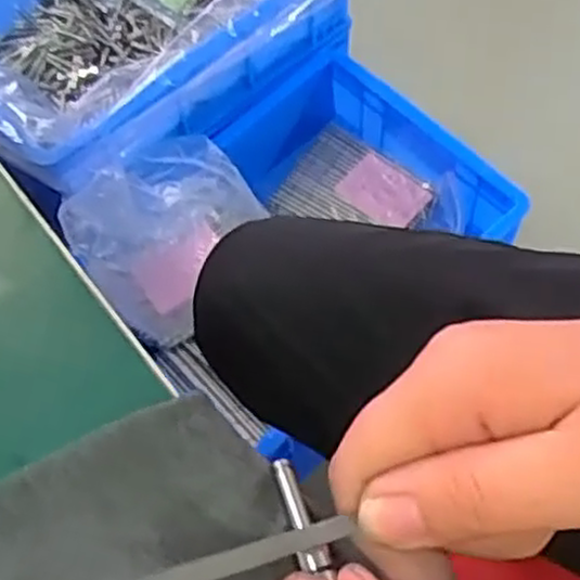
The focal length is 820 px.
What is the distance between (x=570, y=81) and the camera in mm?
1604

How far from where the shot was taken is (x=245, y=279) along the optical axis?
1.558ft

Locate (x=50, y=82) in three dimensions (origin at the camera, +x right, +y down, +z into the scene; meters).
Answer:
(-0.256, -0.221, 0.899)

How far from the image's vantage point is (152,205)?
2.397ft

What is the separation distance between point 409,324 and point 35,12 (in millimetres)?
669

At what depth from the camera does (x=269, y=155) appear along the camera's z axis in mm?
936

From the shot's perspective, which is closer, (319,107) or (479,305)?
(479,305)

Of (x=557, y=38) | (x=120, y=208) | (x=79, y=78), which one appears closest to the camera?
(x=120, y=208)

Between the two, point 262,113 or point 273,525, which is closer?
point 273,525

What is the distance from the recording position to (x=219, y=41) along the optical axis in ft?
2.616

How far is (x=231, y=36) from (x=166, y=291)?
254 mm

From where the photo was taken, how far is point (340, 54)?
0.917 metres

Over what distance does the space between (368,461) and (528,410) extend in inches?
1.55

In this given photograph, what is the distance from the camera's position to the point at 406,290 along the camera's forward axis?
0.460m

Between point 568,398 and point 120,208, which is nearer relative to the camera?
point 568,398

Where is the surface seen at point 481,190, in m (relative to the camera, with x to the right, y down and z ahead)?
(0.199, -0.103, 0.845)

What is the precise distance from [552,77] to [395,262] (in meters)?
1.288

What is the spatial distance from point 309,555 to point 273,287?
29.8 cm

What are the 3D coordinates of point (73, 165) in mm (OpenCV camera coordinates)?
(-200, -115, 772)

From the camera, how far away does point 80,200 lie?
0.676m

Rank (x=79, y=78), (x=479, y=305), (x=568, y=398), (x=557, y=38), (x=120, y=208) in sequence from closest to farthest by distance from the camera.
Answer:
1. (x=568, y=398)
2. (x=479, y=305)
3. (x=120, y=208)
4. (x=79, y=78)
5. (x=557, y=38)

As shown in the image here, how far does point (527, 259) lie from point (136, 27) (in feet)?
1.979

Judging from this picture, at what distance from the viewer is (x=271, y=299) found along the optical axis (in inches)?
18.65
